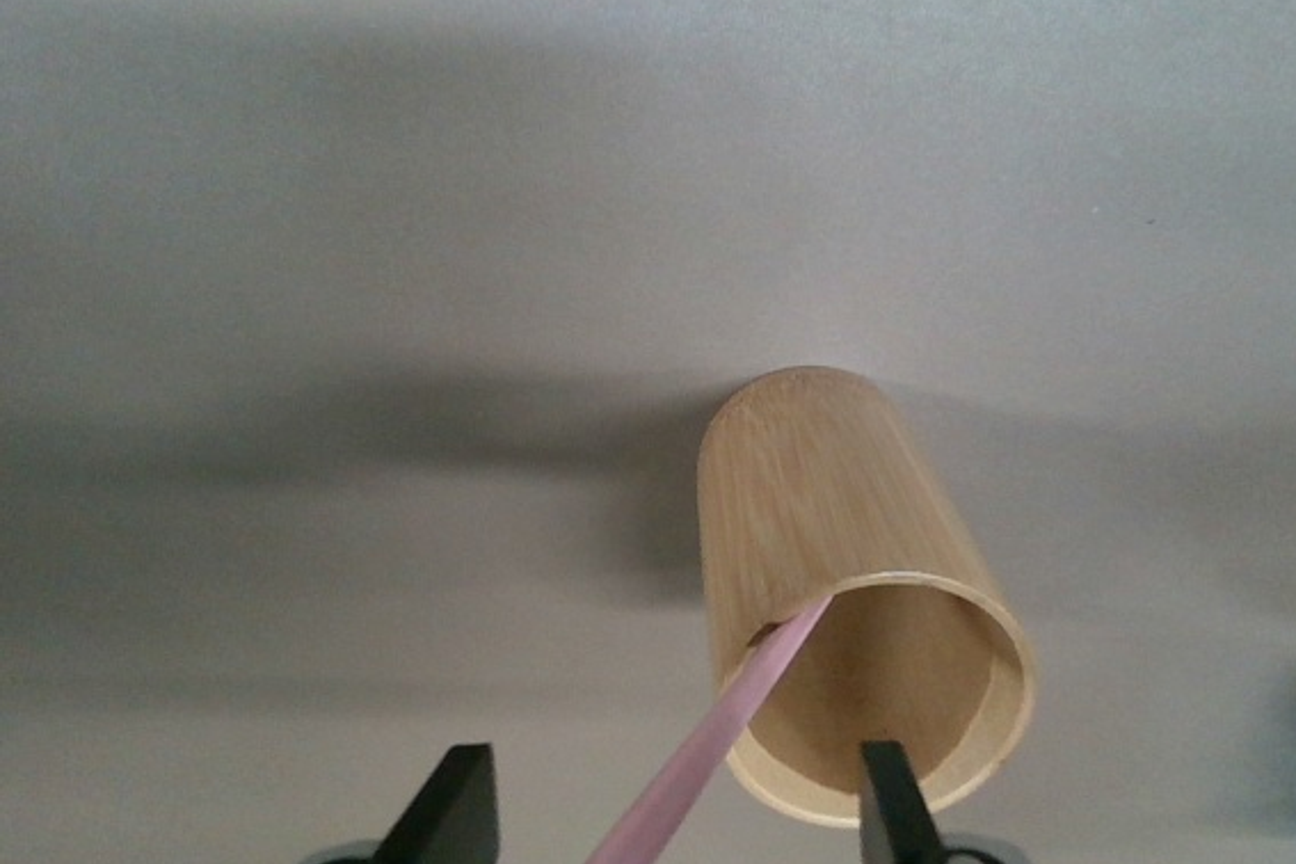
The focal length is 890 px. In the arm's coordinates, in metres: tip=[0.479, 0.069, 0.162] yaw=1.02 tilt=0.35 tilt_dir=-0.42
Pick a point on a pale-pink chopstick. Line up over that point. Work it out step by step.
Pale-pink chopstick: at (622, 860)
Where the gripper would land: (677, 413)
Offset right in the picture ≈ -0.007 m
Offset up in the picture ≈ 0.018 m (as if seen from straight overhead; perspective puts the point's pixel below the landing spot)
Picture right, in the arm's axes = (cos(yaw), sin(yaw)) = (cos(1.02), sin(1.02)) = (0.523, 0.852)
Picture up, in the arm's axes = (-sin(yaw), cos(yaw)) = (-0.852, 0.523)
Move = offset right * picture right + offset up * picture up = -0.007 * (0.523, 0.852) + 0.018 * (-0.852, 0.523) = (-0.019, 0.003) m
New position = tip + move = (0.479, 0.069) + (-0.019, 0.003) = (0.460, 0.072) m
Length of the move = sqrt((-0.019)^2 + 0.003^2) = 0.019 m
Lined up already (within 0.02 m)? 0.019 < 0.02, so yes
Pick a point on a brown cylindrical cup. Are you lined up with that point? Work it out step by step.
Brown cylindrical cup: at (819, 499)
Where the gripper would land: (677, 413)
Offset right in the picture ≈ 0.036 m
Offset up in the picture ≈ 0.014 m (as if seen from straight overhead; perspective puts the point's pixel below the landing spot)
Picture right, in the arm's axes = (cos(yaw), sin(yaw)) = (cos(1.02), sin(1.02)) = (0.523, 0.852)
Picture up, in the arm's axes = (-sin(yaw), cos(yaw)) = (-0.852, 0.523)
Move = offset right * picture right + offset up * picture up = 0.036 * (0.523, 0.852) + 0.014 * (-0.852, 0.523) = (0.007, 0.038) m
New position = tip + move = (0.479, 0.069) + (0.007, 0.038) = (0.486, 0.107) m
Length of the move = sqrt(0.007^2 + 0.038^2) = 0.039 m
Lined up (within 0.02 m)? 0.039 >= 0.02, so no
